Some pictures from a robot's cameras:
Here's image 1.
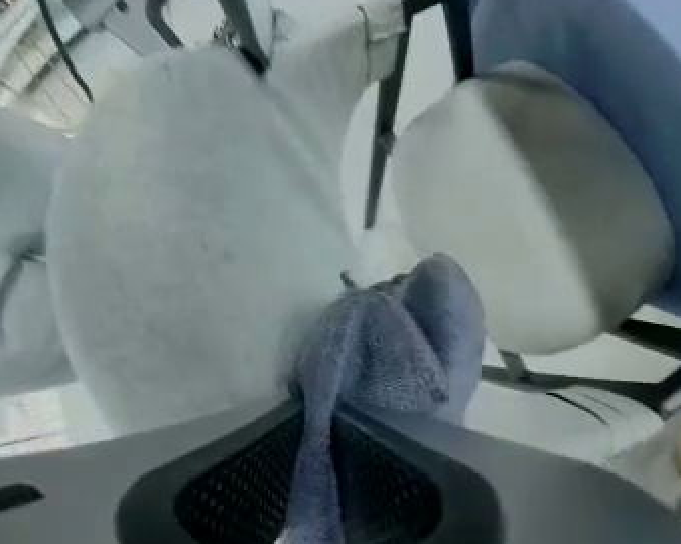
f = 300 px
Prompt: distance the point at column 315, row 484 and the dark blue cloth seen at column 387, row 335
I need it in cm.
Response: About 6.3 cm.

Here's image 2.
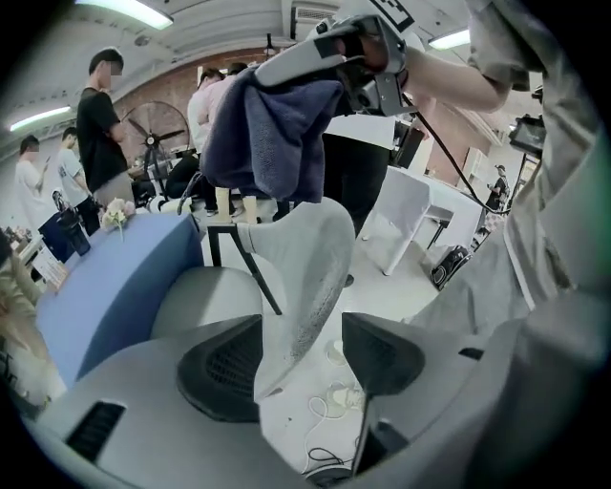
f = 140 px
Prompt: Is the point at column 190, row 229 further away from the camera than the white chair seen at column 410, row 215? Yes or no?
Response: No.

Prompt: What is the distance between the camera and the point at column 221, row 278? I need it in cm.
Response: About 51.5 cm.

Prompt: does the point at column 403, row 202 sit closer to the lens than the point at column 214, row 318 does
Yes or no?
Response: No.

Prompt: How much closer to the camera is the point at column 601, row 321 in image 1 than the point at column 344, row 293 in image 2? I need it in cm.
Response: 64.6 cm.

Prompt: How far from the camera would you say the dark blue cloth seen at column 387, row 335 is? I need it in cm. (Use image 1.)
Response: About 12.3 cm.

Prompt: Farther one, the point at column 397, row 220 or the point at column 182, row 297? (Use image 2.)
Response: The point at column 397, row 220.

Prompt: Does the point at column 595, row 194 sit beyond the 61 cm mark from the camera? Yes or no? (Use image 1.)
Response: No.

